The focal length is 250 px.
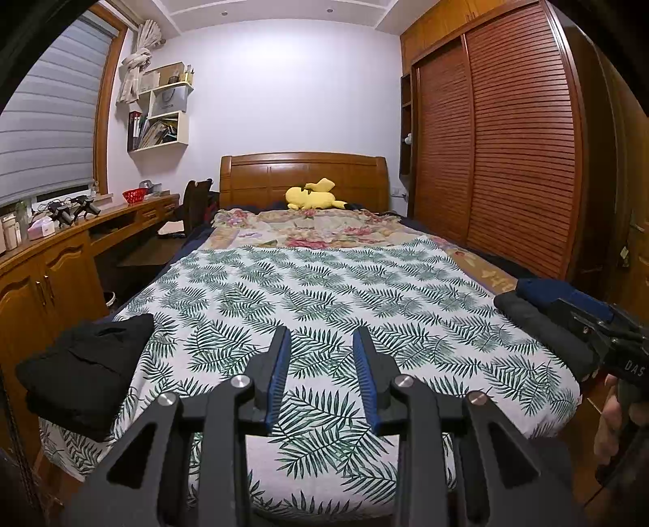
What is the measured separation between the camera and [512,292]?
0.554m

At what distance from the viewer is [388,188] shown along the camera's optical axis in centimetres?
216.0

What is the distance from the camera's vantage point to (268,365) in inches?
3.56

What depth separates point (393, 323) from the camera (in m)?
0.592

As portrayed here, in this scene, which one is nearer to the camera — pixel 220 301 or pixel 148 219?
pixel 220 301

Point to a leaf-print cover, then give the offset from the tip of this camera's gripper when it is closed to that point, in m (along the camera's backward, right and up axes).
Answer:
[324, 292], offset (-0.621, 0.007, -0.029)

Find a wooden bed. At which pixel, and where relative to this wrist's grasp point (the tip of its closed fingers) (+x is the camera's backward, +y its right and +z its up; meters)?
[302,172], offset (-1.833, -0.166, 0.853)

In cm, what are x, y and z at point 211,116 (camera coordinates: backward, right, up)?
(-172.1, -97.0, 135.9)

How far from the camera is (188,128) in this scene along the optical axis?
1.720m

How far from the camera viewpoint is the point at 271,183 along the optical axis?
1.937 metres

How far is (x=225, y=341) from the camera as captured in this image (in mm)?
503

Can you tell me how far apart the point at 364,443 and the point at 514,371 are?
0.344m

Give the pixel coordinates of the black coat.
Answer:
(87,369)

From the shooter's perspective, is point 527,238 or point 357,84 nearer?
point 527,238

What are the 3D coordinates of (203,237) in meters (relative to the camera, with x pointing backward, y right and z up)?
(-1.306, -0.680, 0.194)

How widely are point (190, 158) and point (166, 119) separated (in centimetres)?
44.7

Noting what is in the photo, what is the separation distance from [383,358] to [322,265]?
0.860 m

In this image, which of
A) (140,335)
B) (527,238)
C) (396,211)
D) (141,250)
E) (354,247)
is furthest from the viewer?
(396,211)

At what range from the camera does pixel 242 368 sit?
435 millimetres

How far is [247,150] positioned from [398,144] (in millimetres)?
1384
